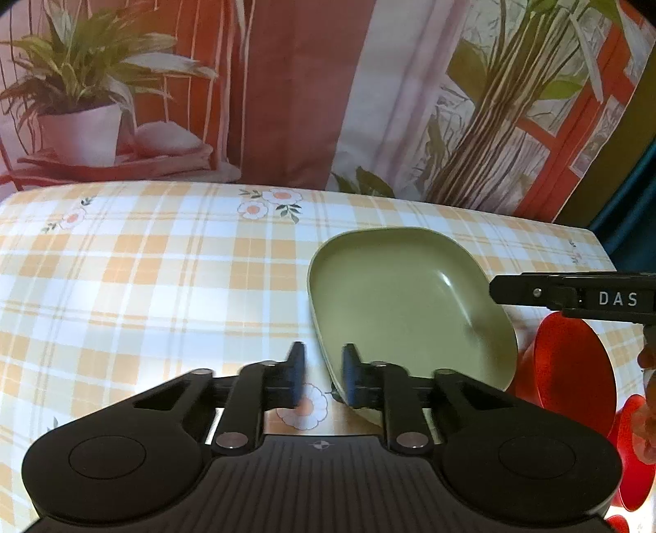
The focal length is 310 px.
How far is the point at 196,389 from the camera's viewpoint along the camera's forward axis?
77 mm

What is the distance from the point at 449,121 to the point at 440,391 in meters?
0.301

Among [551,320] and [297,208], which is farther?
[297,208]

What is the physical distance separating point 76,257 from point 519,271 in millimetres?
403

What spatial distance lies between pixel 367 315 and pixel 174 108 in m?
0.276

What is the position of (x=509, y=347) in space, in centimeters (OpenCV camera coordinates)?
(12.2, 4.7, 16.4)

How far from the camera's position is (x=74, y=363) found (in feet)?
0.474

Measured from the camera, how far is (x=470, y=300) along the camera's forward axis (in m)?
0.193

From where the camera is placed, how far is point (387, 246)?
207 mm

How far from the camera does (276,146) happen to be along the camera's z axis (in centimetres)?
31.5

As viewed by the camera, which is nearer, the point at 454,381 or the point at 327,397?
the point at 454,381

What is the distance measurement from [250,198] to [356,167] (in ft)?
0.464

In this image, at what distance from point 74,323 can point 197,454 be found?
0.590 ft

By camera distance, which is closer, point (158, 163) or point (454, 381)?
point (454, 381)

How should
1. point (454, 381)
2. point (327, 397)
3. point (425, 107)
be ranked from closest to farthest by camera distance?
point (454, 381)
point (327, 397)
point (425, 107)

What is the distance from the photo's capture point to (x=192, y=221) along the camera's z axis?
0.231 m

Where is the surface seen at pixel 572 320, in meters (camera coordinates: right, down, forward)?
(0.195, 0.035, 0.172)

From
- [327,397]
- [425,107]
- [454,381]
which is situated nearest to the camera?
[454,381]

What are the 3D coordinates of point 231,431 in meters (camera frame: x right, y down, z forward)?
(-0.019, 0.035, 0.060)

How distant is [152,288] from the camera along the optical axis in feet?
0.619

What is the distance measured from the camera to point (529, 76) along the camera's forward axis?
21.3cm

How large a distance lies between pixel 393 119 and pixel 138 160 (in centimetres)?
29.4

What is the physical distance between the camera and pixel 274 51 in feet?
0.729
